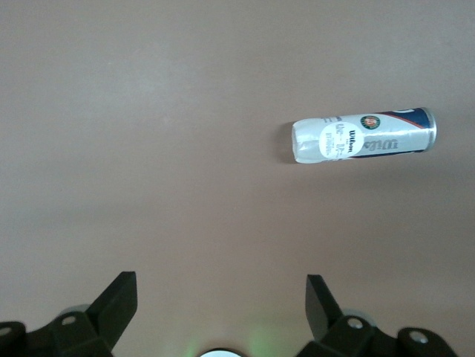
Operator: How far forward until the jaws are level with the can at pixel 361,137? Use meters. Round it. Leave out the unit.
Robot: 0.30
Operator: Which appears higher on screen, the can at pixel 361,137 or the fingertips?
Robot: the can at pixel 361,137
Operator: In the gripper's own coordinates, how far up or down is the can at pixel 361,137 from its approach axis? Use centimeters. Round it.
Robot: 11 up
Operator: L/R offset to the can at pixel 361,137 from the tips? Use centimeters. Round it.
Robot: 20 right
